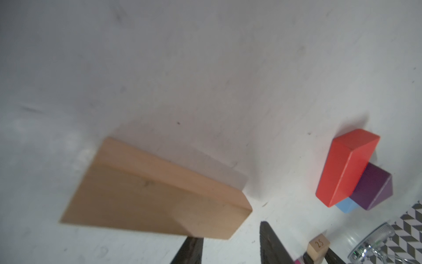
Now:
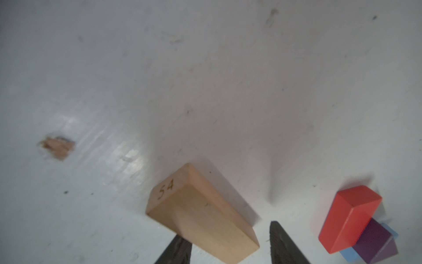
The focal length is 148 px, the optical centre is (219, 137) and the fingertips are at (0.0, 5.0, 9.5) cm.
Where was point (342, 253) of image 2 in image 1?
[339, 206]
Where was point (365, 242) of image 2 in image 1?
[362, 189]
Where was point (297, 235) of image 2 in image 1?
[293, 194]
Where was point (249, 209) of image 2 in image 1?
[234, 172]
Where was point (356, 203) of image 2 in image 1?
[354, 146]
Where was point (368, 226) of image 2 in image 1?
[365, 171]
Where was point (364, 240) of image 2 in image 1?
[361, 187]
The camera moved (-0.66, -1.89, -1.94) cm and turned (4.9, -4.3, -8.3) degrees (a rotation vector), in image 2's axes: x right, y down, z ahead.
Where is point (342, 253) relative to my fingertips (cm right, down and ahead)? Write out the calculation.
In image 1: (339, 206)
Lens distortion: small
Without the rotation = (339, 206) rotated by (-4.9, 4.3, 8.3) degrees = (352, 247)
Parallax in x = 352 - 342 = 10 px
Pixels from centre = 352 - 219 = 133 px
Depth = (focal length * move right - pixels from centre * move ahead) / parallax = (148 * (-0.66) - 133 * (-1.94)) / 10 = (-97.68 - (-258.02)) / 10 = 160.34 / 10 = 16.0 cm
Right of the camera ~ 13.4 cm
Down from the camera ~ 11.8 cm
Offset = (right, down, depth) - fingertips = (13.4, 11.8, 16.0) - (0.0, 5.0, 9.5) = (13.4, 6.8, 6.5) cm
Between the fingers? no
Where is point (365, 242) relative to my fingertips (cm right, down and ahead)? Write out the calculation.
In image 1: (362, 189)
Lens distortion: small
Without the rotation = (362, 189) rotated by (-4.9, 4.3, 8.3) degrees = (381, 233)
Parallax in x = 381 - 365 = 16 px
Pixels from centre = 381 - 219 = 162 px
Depth = (focal length * move right - pixels from centre * move ahead) / parallax = (148 * (-0.66) - 162 * (-1.94)) / 16 = (-97.68 - (-314.28)) / 16 = 216.6 / 16 = 13.5 cm
Right of the camera ~ 13.4 cm
Down from the camera ~ 9.0 cm
Offset = (right, down, depth) - fingertips = (13.4, 9.0, 13.5) - (0.0, 5.0, 9.5) = (13.4, 4.0, 4.0) cm
Between the fingers? no
